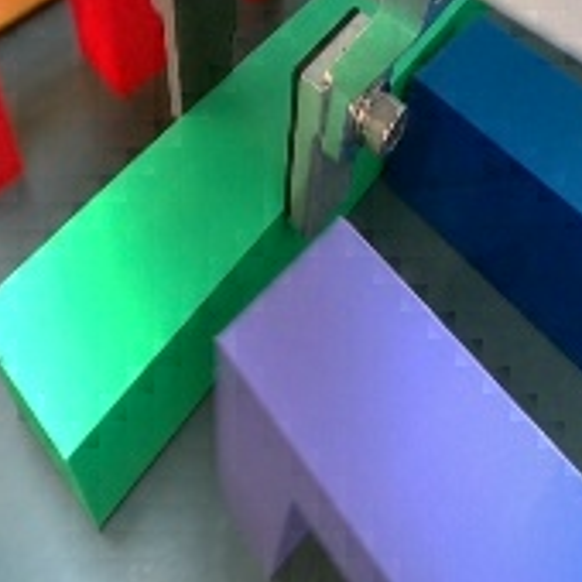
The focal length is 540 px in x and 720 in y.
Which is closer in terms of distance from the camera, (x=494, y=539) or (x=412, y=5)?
(x=494, y=539)

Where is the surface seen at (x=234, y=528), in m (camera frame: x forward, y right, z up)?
(0.139, -0.015, -0.046)

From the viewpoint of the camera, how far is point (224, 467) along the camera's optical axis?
0.12 metres

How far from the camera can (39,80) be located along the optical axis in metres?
0.20

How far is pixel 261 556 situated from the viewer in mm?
130

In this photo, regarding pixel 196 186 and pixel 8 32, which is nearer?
pixel 196 186

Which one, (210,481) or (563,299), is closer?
(210,481)

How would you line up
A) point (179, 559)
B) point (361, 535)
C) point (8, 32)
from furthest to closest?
point (8, 32)
point (179, 559)
point (361, 535)

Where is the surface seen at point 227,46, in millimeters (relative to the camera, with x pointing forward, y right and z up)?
(158, -19, 56)

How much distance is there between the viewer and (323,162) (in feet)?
0.42

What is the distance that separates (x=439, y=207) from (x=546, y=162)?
0.116 ft

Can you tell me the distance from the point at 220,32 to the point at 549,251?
10.6cm

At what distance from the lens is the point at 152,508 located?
0.14 meters

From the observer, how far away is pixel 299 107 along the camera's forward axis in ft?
0.39

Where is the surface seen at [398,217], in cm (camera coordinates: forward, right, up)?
(19.0, 3.7, 1.9)

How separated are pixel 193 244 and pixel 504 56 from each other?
110 millimetres

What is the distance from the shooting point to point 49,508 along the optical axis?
0.14m

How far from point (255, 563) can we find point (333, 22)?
128mm

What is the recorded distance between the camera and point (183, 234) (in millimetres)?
137

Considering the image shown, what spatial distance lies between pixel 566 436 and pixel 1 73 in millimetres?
219

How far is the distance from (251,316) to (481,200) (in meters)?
0.11

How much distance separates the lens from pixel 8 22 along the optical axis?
207 millimetres

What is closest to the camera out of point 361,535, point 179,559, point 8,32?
point 361,535
